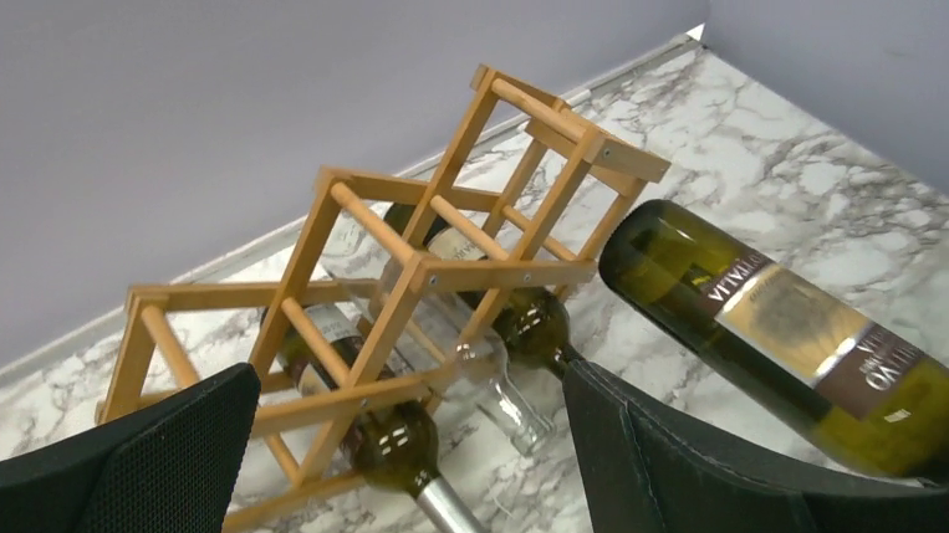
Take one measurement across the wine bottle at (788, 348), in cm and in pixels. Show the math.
Physical size ≈ 7.1 cm
Opposite edges: (757, 399), (824, 291)
Apparent size = √((824 - 757)² + (399 - 291)²) = 127 px
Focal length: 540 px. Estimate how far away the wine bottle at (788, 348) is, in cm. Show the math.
Depth = focal length · physical size / apparent size = 540 · 7.1 / 127 = 30.2 cm
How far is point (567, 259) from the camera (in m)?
0.490
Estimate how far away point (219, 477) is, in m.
0.122
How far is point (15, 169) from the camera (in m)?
0.501
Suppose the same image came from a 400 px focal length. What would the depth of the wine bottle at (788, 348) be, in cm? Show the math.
Depth = focal length · physical size / apparent size = 400 · 7.1 / 127 = 22.4 cm
